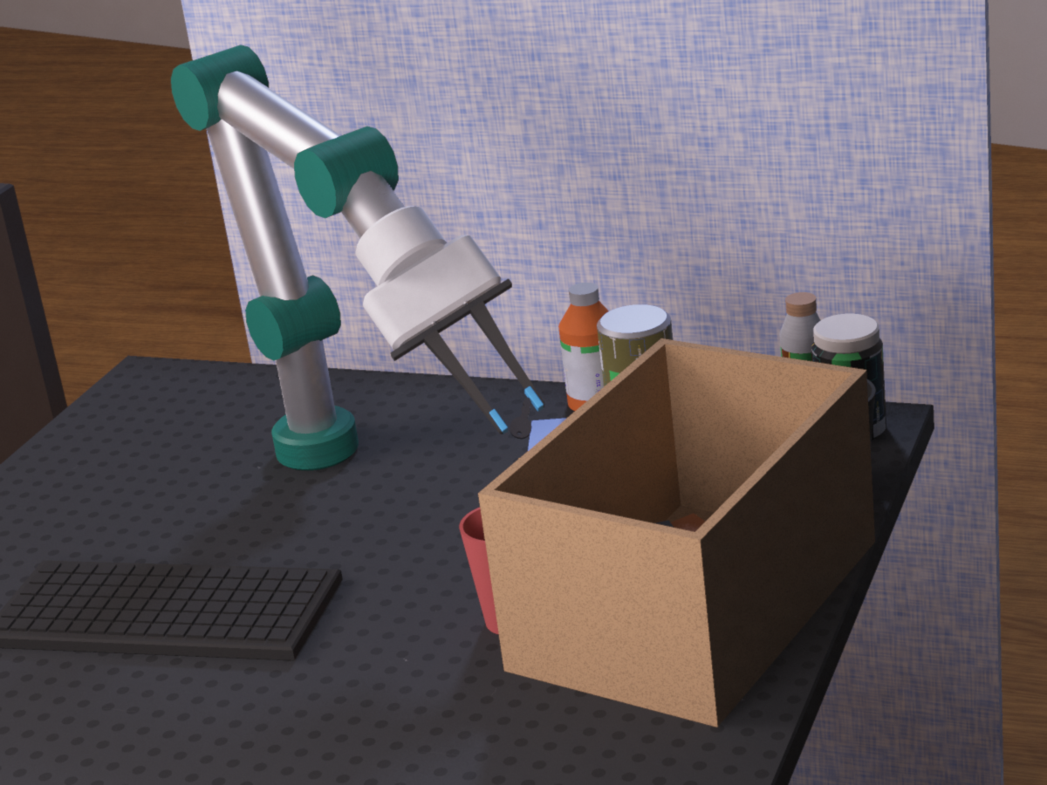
### Tell me how far into the scene the bottle seen at (581, 344) sits, measured from the camera. No need to be exact. Tell me briefly.
The distance between the lens and the bottle seen at (581, 344) is 7 feet.

### Now find how far the bottle seen at (581, 344) is from pixel (262, 284). No need to be exact. Tell me briefly.
Measured point to point, pixel (262, 284) and the bottle seen at (581, 344) are 1 foot apart.

### How far is it from pixel (58, 71) over to pixel (262, 358)? No need to be exact. Tell me briefly.
The Euclidean distance from pixel (58, 71) to pixel (262, 358) measures 12 feet.

### Which is nearest the camera out of pixel (352, 421) and pixel (594, 685)? Tell me briefly.
Of the two, pixel (352, 421) and pixel (594, 685), the one nearest the camera is pixel (594, 685).

### From the camera's viewpoint, is pixel (58, 71) closer in than pixel (262, 358)?
No

### What is the distance between the camera and pixel (695, 664)? No need to be exact. Tell me briefly.
The z-distance from the camera to pixel (695, 664) is 5 feet.

### please estimate depth for pixel (235, 625)
No need to be exact. Tell me briefly.
In this image, the depth of pixel (235, 625) is roughly 6 feet.

